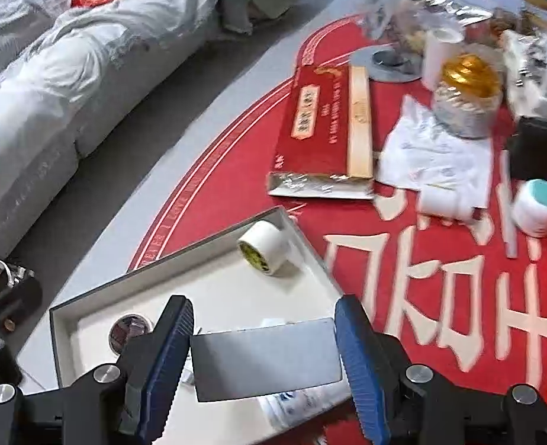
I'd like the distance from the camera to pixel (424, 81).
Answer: The depth is 56.0 cm.
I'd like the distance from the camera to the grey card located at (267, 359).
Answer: The depth is 10.9 cm.
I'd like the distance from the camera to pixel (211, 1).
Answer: The depth is 124.4 cm.
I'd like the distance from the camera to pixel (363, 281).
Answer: The depth is 36.2 cm.
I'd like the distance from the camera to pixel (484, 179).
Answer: The depth is 42.1 cm.
